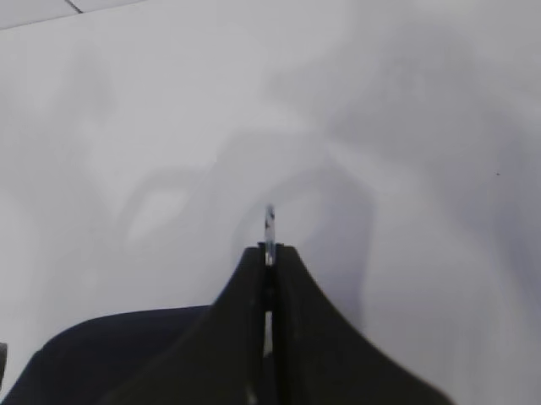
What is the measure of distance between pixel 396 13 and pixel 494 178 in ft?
0.53

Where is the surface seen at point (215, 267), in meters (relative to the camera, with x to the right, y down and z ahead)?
(-0.047, 0.066, 0.344)

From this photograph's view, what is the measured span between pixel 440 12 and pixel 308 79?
117 millimetres

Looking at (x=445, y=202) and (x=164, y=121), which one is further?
(x=164, y=121)

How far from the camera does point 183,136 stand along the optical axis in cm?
39.6

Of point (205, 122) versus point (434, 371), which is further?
point (205, 122)

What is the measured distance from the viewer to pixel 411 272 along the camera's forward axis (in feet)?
0.94

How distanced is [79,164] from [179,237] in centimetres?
15.4

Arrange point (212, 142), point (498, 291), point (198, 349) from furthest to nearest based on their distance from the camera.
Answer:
point (212, 142) → point (498, 291) → point (198, 349)

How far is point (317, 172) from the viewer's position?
13.18 inches

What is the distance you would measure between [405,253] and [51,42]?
0.48 metres

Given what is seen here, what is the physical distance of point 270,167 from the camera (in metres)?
0.35

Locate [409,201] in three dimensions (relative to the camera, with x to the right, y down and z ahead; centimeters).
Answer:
(10.0, 1.0, 30.2)

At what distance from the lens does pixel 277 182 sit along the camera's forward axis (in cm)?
34.5

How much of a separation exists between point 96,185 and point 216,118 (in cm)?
14.2

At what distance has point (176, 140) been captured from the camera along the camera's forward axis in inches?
15.66

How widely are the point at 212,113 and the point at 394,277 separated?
21.9 centimetres

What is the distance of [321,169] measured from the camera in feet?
1.10

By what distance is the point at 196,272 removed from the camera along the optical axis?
1.144 feet

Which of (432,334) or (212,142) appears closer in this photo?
(432,334)

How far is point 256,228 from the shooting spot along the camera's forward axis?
1.117ft

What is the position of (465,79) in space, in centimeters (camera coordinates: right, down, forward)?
(14.4, -8.1, 31.3)

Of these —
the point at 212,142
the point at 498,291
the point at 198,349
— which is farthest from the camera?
the point at 212,142
